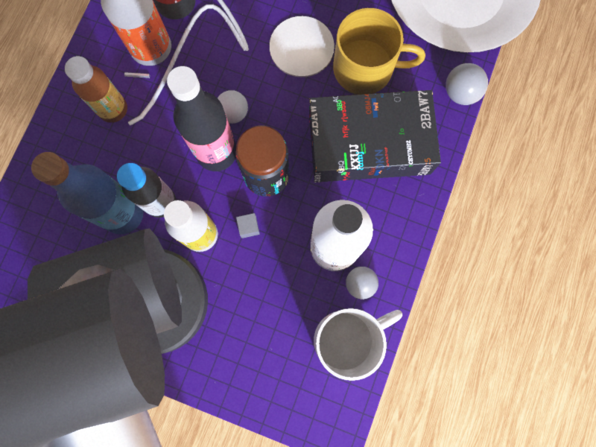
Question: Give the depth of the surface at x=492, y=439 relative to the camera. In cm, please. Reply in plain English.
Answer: 147.3 centimeters, roughly.

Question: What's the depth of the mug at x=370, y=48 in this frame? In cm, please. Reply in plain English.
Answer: Roughly 80.1 centimeters.

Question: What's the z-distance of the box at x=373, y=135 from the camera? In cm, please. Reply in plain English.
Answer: That's 72.0 centimeters.

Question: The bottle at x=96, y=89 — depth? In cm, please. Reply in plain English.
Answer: Around 69.2 centimeters.

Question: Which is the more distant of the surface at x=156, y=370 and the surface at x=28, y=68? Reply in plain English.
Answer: The surface at x=28, y=68 is the farther one.

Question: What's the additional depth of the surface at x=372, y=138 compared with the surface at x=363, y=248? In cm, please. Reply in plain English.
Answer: My estimate is 11.5 centimeters.

